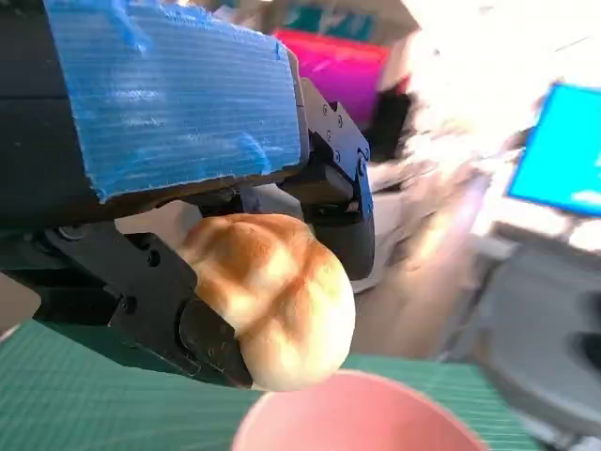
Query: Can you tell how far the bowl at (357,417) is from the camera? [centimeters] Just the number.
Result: 32.2
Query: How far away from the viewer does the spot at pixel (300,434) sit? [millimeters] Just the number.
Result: 300
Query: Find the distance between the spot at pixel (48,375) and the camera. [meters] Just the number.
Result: 0.347
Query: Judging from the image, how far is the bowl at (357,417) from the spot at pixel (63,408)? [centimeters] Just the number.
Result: 25.9
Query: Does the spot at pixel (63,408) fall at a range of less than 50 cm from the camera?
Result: yes
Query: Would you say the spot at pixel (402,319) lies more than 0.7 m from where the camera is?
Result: yes
